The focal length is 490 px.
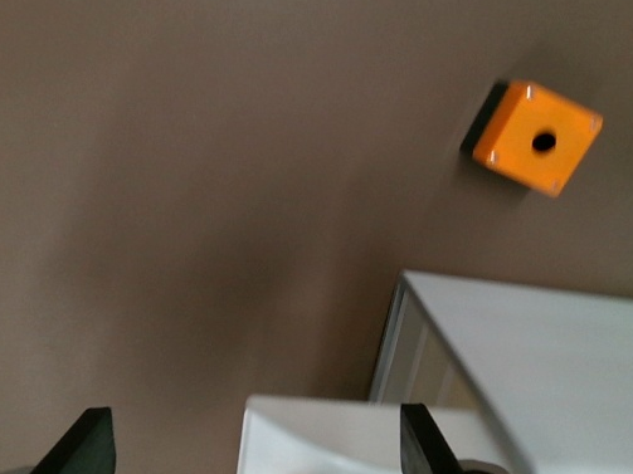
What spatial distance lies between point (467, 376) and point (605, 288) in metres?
0.307

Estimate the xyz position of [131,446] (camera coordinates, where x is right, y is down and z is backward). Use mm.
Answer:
(-230, 261, -589)

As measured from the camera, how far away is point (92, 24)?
16.30 inches

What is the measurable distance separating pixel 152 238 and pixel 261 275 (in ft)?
0.390

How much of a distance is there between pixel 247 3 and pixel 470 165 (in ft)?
0.860

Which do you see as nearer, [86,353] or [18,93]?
[18,93]

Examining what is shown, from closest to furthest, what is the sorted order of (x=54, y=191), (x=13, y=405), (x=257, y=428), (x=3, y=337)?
(x=257, y=428) < (x=54, y=191) < (x=3, y=337) < (x=13, y=405)

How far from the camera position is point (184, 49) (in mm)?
430

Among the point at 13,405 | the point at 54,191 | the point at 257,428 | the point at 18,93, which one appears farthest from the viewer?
the point at 13,405

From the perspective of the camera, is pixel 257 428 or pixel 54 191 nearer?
pixel 257 428

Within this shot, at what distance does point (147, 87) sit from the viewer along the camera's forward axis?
1.437 feet

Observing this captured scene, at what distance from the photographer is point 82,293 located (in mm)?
507

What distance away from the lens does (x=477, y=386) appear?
0.340 m

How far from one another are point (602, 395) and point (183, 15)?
17.63 inches

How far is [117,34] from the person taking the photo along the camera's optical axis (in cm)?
41.9

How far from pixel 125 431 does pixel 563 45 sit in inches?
24.93

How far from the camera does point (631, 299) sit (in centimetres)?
57.3

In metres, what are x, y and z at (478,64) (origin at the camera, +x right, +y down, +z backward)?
(0.151, -0.161, -0.460)

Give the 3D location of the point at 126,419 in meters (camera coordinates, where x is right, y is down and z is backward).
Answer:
(-0.229, 0.220, -0.573)

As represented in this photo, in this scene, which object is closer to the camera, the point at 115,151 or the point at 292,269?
the point at 115,151

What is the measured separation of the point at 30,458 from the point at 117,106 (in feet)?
1.493

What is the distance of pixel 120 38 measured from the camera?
42.1 cm

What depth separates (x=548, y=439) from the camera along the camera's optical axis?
0.967 feet
